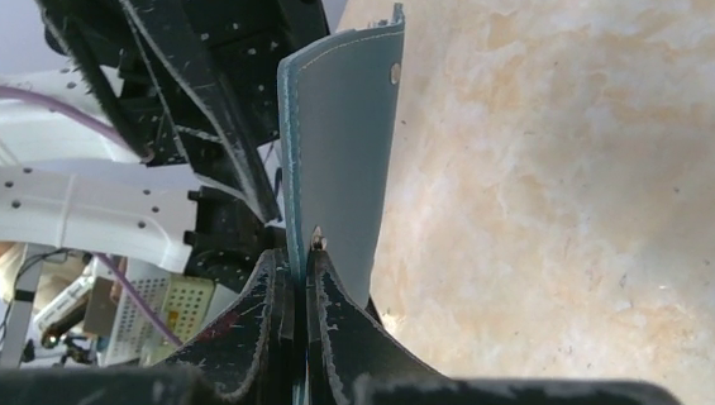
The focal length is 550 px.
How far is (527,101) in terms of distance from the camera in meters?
0.361

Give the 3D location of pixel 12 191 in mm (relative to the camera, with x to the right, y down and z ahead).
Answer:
(-282, -9, 423)

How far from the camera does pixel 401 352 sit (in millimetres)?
80

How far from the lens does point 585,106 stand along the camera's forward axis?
1.045ft

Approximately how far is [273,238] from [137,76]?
0.246 metres

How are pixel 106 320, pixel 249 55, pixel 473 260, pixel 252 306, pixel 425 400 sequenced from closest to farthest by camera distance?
pixel 425 400
pixel 252 306
pixel 249 55
pixel 473 260
pixel 106 320

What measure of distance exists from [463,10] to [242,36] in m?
0.273

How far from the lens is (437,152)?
443mm

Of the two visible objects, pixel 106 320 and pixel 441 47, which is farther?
pixel 106 320

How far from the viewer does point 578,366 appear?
0.953 feet

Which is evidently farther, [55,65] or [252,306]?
[55,65]

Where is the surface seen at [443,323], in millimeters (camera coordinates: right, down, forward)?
(60, 85, 393)

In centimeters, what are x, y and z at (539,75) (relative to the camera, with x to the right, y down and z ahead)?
(11.5, -8.1, 35.5)

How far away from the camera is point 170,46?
20.4cm

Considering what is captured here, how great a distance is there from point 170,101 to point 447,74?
0.272 m

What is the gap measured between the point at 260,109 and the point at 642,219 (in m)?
0.190

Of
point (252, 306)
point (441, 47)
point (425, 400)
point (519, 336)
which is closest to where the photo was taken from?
point (425, 400)

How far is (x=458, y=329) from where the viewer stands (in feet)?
1.239

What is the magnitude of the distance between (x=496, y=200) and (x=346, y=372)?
0.313m

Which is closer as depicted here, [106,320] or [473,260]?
[473,260]

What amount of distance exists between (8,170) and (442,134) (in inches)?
13.99

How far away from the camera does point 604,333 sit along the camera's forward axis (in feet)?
0.920

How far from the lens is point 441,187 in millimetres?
429
